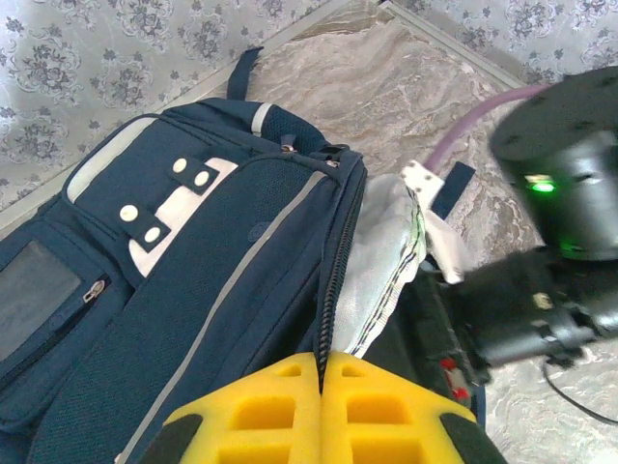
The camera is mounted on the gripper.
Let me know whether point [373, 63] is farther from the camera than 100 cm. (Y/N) N.
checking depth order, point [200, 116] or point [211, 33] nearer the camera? Point [200, 116].
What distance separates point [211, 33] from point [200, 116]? Approximately 17.9 cm.
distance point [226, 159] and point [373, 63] Approximately 27.9 cm.
